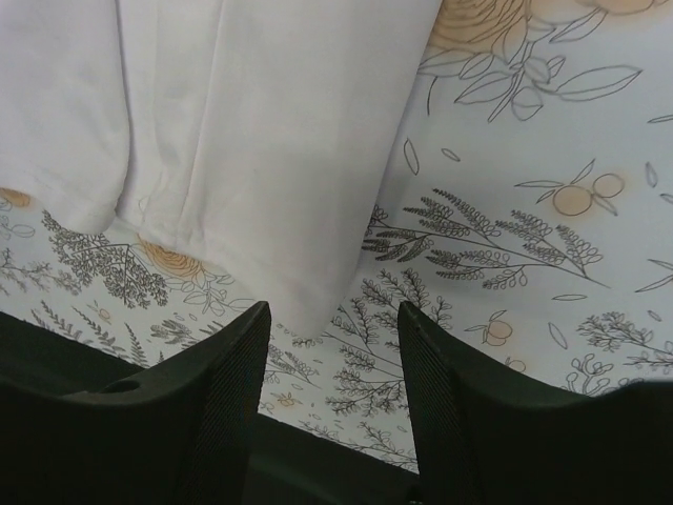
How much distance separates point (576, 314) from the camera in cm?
15.5

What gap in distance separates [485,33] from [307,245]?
10.2 centimetres

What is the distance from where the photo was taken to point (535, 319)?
16.2 centimetres

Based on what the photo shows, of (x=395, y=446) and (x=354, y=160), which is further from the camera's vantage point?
(x=395, y=446)

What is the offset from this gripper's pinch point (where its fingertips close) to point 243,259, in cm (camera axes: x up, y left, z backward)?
(1.8, 4.2, -4.3)

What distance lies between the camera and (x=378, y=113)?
14.3 cm

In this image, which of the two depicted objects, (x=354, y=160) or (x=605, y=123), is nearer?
(x=605, y=123)

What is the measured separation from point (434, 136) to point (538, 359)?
0.102 metres

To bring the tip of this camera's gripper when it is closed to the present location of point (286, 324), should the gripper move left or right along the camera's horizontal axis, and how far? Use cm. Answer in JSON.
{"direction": "left", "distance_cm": 2.2}

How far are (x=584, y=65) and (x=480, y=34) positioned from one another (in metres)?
0.031

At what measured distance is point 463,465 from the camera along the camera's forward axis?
7.1cm

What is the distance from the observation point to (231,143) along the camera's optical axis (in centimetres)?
16.9

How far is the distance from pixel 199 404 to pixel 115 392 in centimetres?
1.4

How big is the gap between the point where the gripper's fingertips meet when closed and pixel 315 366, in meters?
0.079

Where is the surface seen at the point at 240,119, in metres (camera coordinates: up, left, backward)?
(0.054, 0.038, -0.162)

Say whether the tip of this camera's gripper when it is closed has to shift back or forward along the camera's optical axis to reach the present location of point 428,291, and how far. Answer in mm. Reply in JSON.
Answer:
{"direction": "forward", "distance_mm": 23}

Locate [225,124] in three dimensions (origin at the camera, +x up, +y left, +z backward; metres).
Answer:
(0.053, 0.045, -0.165)

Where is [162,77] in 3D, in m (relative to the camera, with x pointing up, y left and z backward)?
(0.072, 0.069, -0.163)

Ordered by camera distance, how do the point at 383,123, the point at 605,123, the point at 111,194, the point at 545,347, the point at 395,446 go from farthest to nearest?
the point at 395,446 → the point at 111,194 → the point at 545,347 → the point at 383,123 → the point at 605,123

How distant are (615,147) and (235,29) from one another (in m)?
0.132

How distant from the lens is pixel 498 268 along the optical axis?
6.16 inches

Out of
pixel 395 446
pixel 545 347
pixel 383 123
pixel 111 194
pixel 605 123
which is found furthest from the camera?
pixel 395 446

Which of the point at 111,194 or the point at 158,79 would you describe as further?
the point at 111,194

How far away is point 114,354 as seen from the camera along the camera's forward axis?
0.279 m

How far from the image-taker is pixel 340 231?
0.563ft

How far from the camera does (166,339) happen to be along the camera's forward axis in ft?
0.820

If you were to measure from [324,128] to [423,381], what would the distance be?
0.316ft
